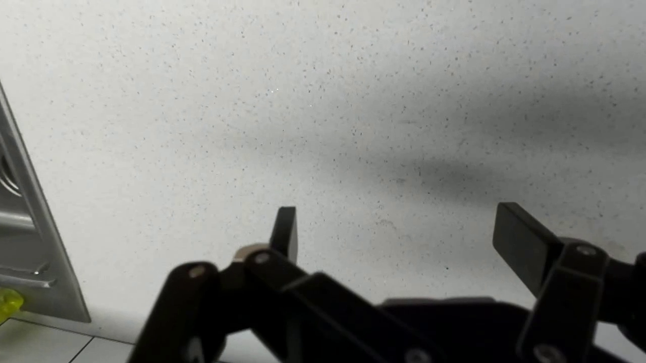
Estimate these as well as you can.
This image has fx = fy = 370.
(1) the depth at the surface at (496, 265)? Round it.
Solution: 45 cm.
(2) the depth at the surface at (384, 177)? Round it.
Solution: 43 cm.
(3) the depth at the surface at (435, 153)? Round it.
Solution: 41 cm.
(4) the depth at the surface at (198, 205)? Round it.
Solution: 51 cm.
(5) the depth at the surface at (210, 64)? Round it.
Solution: 42 cm.
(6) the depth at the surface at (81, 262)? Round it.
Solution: 62 cm.
